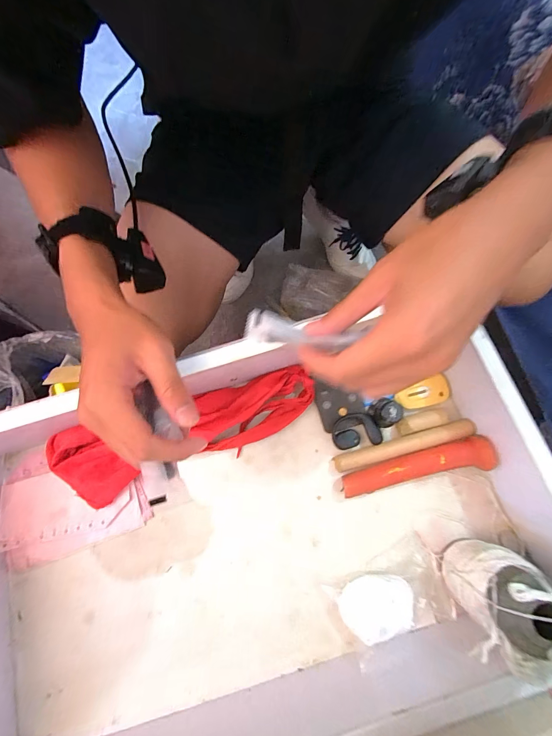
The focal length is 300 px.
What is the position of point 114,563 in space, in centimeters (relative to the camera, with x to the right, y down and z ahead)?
(-17.0, 20.6, 31.9)

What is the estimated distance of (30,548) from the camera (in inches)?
12.54

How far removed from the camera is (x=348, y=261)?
722 mm

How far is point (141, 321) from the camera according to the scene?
0.736 feet

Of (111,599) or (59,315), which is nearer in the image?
(111,599)

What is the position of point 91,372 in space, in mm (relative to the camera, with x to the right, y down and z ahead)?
(-126, 3, 206)

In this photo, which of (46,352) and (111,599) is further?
(46,352)

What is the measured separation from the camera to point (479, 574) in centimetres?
24.5

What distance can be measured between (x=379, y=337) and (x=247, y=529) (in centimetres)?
26.3

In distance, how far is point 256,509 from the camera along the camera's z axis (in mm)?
331

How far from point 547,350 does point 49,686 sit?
754 mm

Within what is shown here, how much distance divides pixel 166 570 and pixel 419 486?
11.21 inches

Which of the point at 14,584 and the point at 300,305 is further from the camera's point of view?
the point at 300,305

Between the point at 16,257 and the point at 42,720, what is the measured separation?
888 mm

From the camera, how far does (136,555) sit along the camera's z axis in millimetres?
322

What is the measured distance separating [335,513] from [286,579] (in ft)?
0.267

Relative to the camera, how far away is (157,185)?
0.502 m

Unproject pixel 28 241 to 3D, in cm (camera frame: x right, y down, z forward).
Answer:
(-64.1, -32.8, 78.4)

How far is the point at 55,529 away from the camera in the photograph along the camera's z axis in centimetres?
32.1

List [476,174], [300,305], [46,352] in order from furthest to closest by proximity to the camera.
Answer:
[300,305], [46,352], [476,174]

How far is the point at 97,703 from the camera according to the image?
284 millimetres

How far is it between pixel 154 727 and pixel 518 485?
1.442 ft

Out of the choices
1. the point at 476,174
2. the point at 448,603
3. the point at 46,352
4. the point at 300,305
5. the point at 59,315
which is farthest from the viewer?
the point at 59,315
